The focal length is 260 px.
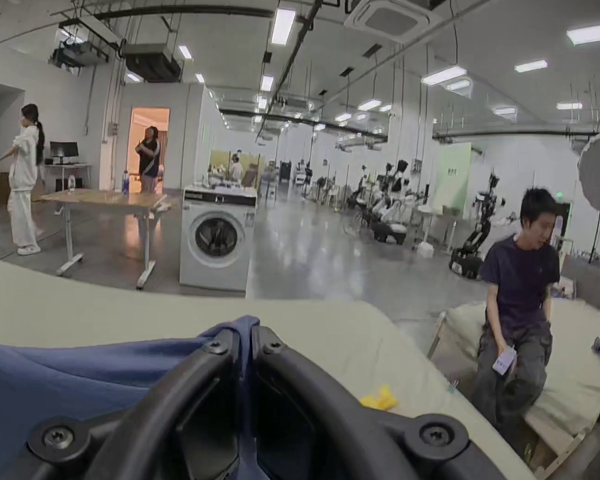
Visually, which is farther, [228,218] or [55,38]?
[55,38]

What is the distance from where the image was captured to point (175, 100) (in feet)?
18.16

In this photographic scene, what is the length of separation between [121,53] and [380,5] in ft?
17.53

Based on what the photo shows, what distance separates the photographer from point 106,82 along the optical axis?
4.33 m

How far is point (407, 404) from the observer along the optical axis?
59.5cm

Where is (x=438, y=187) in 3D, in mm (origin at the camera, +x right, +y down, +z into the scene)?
(2981, -1027, 5087)

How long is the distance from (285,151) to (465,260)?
5.89 metres

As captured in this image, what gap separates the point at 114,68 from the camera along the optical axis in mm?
4337

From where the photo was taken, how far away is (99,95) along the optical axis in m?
4.37

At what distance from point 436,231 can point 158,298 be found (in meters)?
5.94

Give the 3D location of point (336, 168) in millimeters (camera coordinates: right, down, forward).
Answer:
(1190, -2176, 7947)

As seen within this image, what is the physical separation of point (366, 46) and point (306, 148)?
12.280ft

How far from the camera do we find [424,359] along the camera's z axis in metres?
0.79

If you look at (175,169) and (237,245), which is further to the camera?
(175,169)

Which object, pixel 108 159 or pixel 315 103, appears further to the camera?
pixel 315 103

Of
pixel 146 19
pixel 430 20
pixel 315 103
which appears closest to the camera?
pixel 430 20

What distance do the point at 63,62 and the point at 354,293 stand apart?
24.453 feet

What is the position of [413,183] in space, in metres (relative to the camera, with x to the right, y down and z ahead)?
(3.091, -1.431, 6.603)

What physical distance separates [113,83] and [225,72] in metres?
4.01

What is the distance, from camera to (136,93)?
5.17m

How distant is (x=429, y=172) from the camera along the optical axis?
660.4 cm

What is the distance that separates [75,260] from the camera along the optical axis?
1.78 metres

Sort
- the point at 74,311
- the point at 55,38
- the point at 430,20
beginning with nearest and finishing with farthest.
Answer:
1. the point at 74,311
2. the point at 430,20
3. the point at 55,38
